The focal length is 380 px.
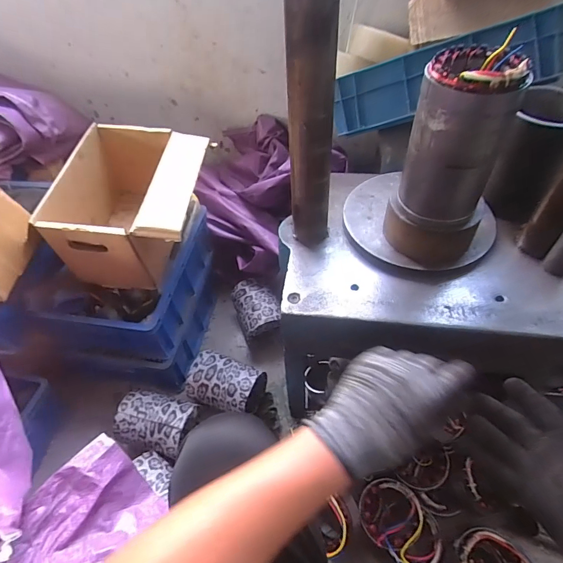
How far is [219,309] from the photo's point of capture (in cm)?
117.7

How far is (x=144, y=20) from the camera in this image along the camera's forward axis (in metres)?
1.016

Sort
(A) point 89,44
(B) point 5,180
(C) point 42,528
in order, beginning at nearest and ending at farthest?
(C) point 42,528 < (B) point 5,180 < (A) point 89,44

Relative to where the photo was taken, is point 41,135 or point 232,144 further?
point 232,144

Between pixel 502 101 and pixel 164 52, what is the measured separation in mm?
970

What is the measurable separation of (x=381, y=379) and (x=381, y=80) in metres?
0.665

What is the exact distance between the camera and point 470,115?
0.466 meters

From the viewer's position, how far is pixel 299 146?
0.553 metres

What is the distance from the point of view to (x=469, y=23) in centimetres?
71.7

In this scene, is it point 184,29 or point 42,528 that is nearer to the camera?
point 42,528

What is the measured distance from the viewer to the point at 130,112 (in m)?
1.214

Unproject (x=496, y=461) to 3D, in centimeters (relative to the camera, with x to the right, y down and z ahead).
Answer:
(21.6, 18.1, 37.9)

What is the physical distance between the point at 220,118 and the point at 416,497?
1130 mm

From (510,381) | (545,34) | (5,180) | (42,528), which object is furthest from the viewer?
(5,180)

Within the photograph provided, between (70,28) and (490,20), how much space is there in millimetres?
1059

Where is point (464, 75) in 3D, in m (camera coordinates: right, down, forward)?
(0.208, -0.234, 0.428)

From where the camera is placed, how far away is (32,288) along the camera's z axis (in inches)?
31.46

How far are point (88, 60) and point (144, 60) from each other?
6.77 inches

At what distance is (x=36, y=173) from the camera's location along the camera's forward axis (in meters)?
1.047

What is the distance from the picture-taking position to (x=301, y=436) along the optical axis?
357 mm

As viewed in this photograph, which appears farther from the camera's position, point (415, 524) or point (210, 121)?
point (210, 121)

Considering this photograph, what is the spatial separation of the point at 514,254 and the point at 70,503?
0.796 meters

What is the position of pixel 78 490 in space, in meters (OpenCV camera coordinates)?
(-0.292, 0.300, 0.540)
